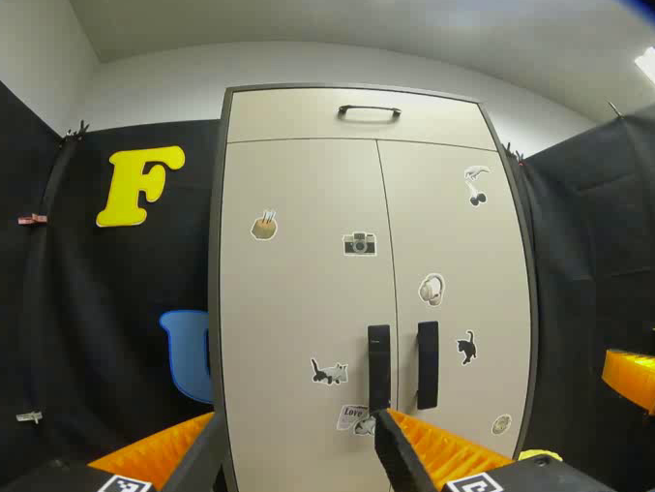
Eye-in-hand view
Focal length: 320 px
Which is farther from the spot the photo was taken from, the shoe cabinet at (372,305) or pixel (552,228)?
Pixel (552,228)
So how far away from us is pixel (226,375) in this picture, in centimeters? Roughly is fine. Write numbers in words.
Thirty-nine centimetres
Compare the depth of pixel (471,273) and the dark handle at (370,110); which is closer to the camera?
Pixel (471,273)
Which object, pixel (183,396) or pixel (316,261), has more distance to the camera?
Pixel (183,396)
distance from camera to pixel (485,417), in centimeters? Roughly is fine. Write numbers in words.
Thirty-nine centimetres
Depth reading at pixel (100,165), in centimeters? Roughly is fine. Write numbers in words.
Eighty-four centimetres
